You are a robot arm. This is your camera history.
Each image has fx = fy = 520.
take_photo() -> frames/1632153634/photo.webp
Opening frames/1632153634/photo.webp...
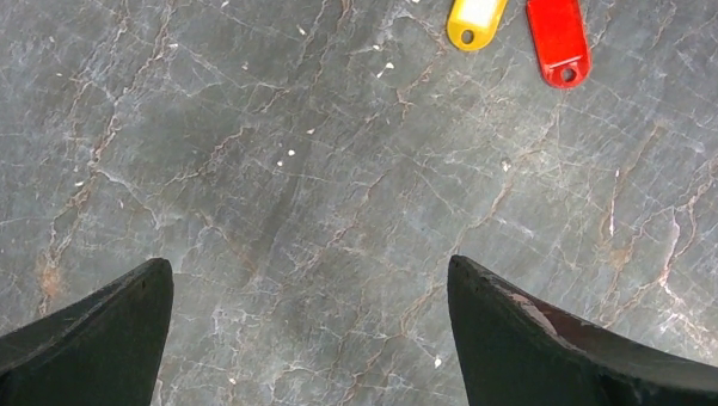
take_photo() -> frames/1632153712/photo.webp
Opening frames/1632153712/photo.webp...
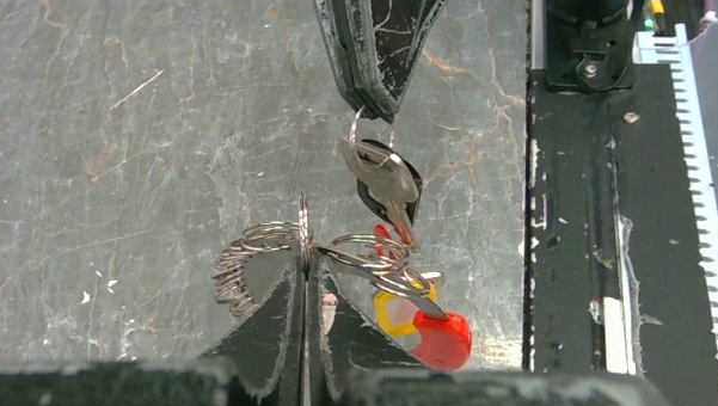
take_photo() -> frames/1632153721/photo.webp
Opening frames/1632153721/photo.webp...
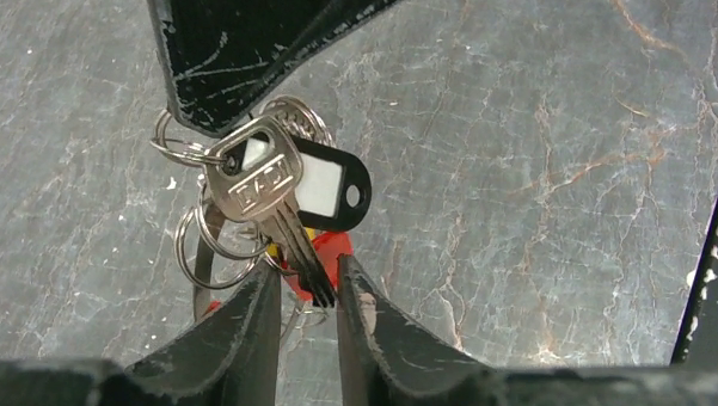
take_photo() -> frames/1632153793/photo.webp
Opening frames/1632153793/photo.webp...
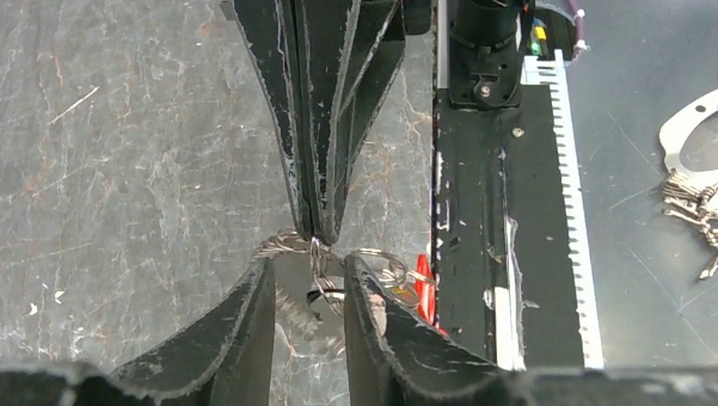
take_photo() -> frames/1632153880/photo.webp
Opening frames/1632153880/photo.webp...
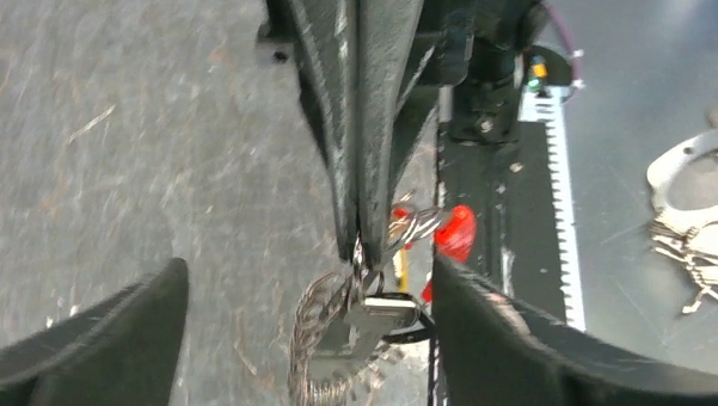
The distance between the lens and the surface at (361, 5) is 13.4 centimeters.
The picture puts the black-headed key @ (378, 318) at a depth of 15.5 centimeters.
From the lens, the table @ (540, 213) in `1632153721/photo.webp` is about 35.7 centimeters away.
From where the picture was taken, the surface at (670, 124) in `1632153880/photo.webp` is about 56.8 centimeters away.
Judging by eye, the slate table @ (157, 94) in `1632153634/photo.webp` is 23.1 centimeters from the camera.
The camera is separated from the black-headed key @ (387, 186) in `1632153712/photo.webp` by 13.9 centimeters.
